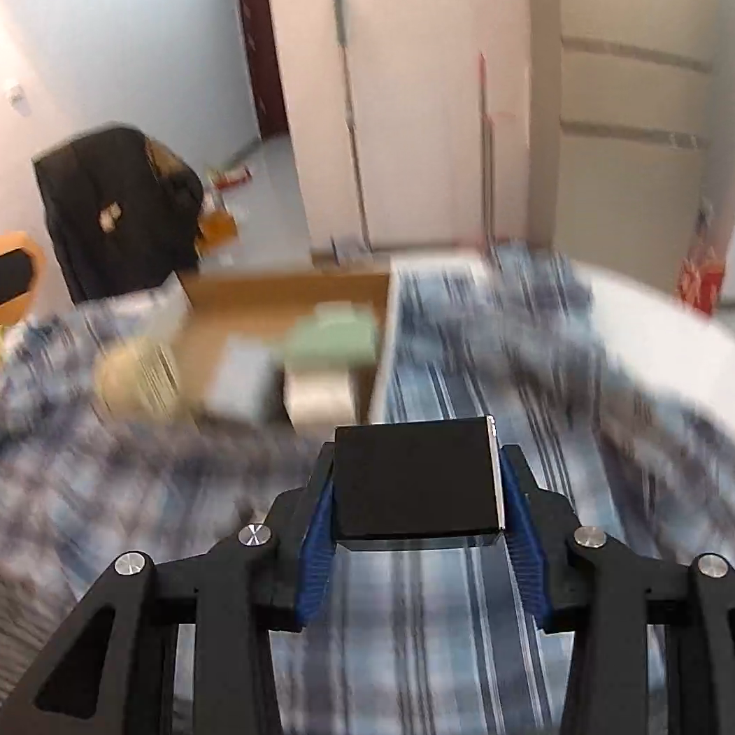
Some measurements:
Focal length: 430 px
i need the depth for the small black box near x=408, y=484 9.7 cm
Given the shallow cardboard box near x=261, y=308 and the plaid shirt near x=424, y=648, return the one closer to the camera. the plaid shirt
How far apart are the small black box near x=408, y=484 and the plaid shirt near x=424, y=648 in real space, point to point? 15.7 cm
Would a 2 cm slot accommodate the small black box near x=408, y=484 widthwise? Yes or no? no
